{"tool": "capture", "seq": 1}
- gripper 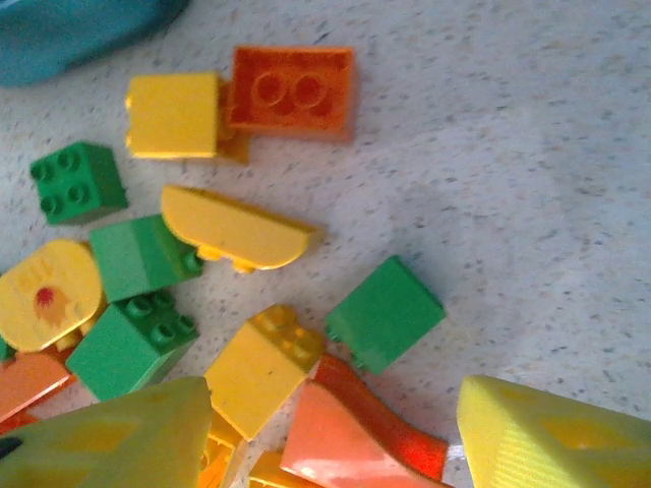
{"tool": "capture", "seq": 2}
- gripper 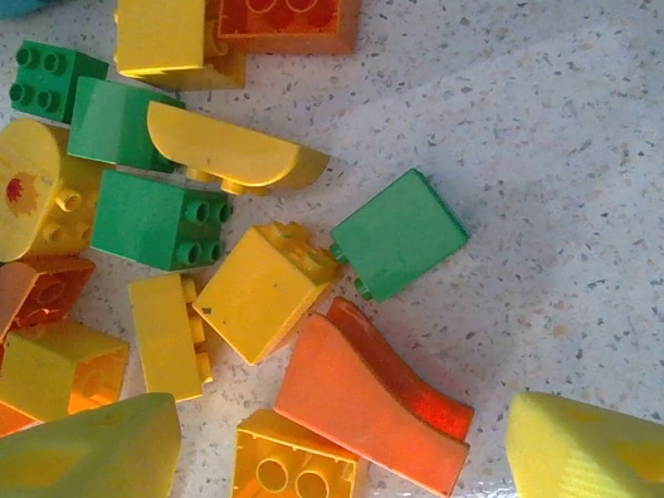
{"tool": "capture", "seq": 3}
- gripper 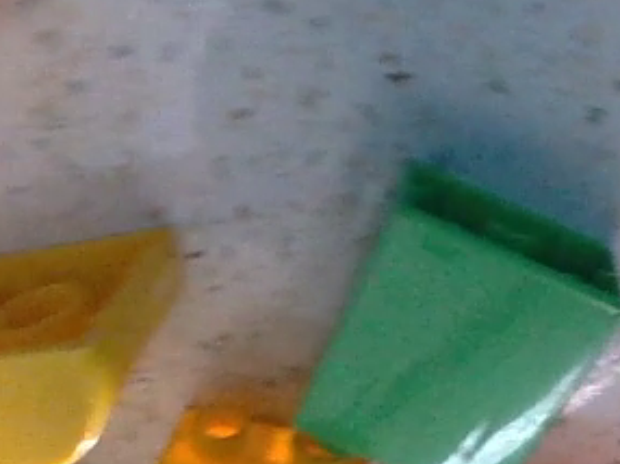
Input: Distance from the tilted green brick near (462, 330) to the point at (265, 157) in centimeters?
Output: Approx. 3.6 centimetres
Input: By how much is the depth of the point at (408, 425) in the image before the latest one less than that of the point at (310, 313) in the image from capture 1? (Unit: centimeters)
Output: 2.5 centimetres
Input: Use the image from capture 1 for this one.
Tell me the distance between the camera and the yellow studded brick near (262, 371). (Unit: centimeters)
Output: Approx. 15.3 centimetres
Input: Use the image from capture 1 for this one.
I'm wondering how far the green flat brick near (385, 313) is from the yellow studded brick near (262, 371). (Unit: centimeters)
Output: Approx. 5.2 centimetres
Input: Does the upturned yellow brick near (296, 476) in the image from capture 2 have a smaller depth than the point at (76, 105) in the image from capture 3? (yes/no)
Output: No
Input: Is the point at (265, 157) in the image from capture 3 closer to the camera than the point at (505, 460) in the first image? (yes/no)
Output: No
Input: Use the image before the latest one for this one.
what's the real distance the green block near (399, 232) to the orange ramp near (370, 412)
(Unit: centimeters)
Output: Approx. 6.0 centimetres
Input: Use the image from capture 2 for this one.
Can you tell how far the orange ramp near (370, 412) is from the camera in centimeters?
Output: Approx. 16.0 centimetres
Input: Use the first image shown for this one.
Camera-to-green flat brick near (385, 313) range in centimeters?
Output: Approx. 15.7 centimetres
